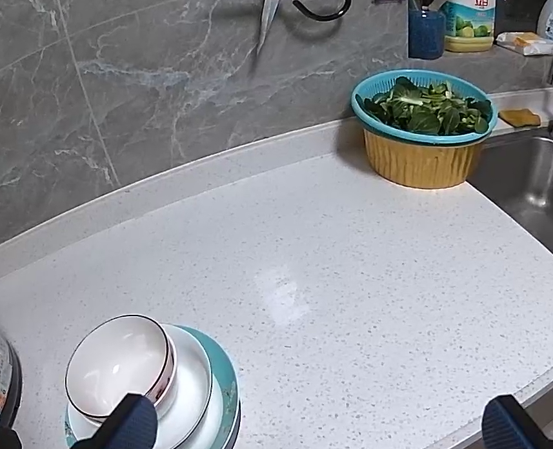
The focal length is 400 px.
Which object, the surface at (244, 300) or the surface at (97, 441), has more distance to the camera?
a: the surface at (244, 300) b: the surface at (97, 441)
a
Is the surface at (289, 91) nearer than 200 centimetres to the camera or not?
a: No b: Yes
b
Report the depth value at the surface at (177, 31).
a: 97 centimetres b: 58 centimetres
b
